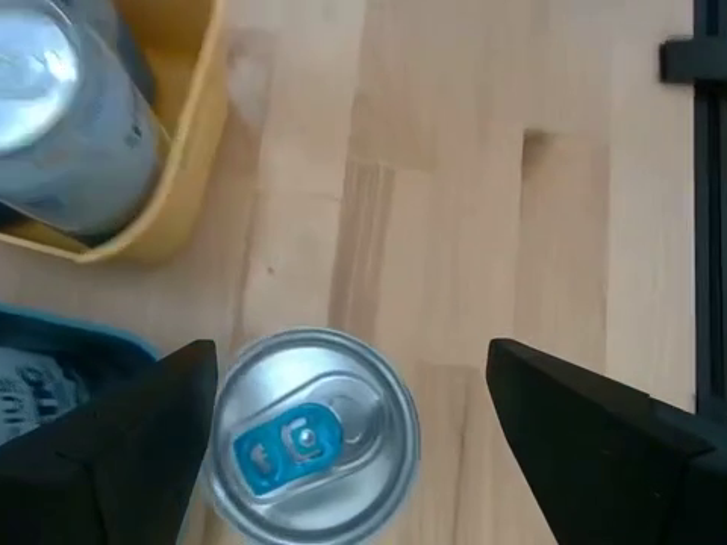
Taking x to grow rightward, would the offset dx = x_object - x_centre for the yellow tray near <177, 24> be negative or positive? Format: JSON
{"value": "negative"}

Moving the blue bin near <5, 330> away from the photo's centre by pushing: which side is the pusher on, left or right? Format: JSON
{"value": "right"}

